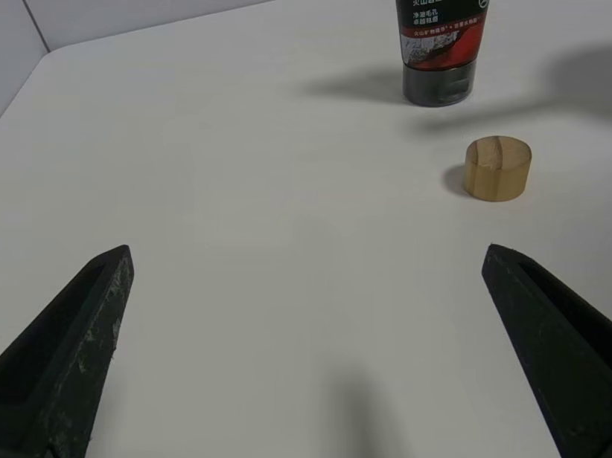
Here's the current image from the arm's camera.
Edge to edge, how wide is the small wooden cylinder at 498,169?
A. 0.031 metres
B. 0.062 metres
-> A
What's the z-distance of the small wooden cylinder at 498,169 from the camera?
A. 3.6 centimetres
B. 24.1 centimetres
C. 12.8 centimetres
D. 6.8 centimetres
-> B
